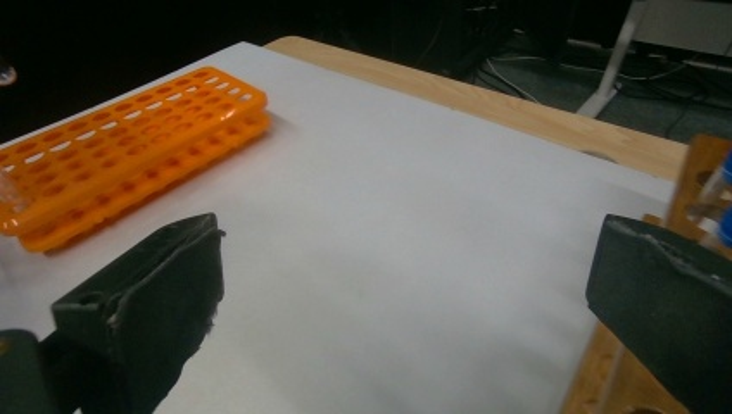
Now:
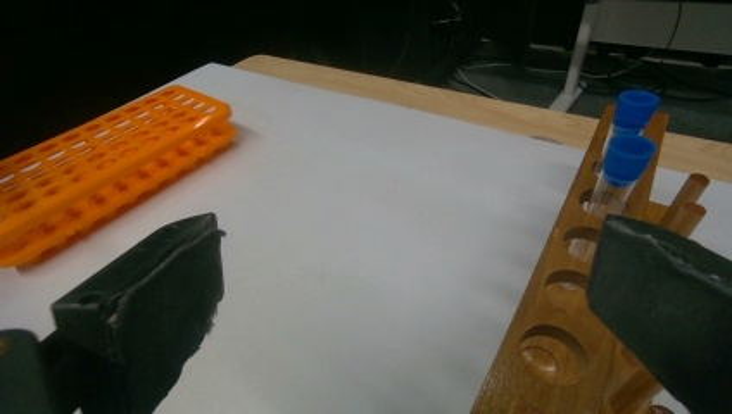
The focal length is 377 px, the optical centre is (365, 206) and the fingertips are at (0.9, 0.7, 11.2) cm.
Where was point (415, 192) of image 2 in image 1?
[457, 205]
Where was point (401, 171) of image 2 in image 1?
[443, 180]
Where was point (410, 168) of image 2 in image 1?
[452, 177]
